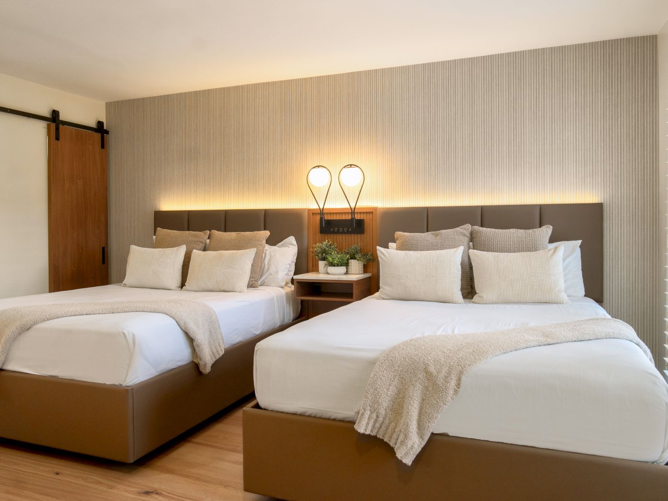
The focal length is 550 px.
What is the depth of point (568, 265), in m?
3.596
